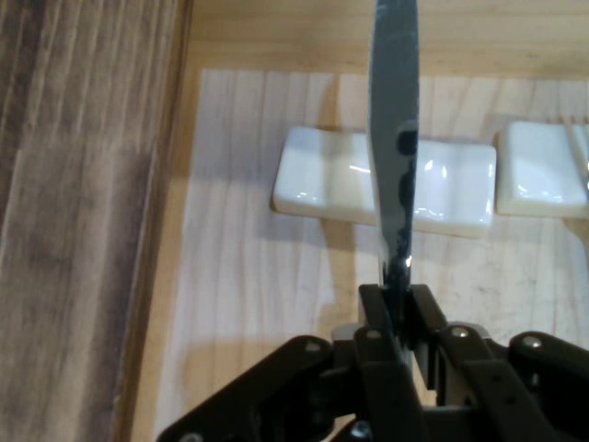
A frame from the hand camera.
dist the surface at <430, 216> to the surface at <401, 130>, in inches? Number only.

4.7

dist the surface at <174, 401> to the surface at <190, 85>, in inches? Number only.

6.7

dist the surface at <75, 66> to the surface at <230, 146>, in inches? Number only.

4.4

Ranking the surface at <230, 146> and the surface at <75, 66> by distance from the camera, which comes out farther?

surface at <230, 146>

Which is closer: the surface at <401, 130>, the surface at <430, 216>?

surface at <401, 130>

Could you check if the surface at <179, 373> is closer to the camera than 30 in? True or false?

true

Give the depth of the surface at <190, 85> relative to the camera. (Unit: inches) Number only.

12.3

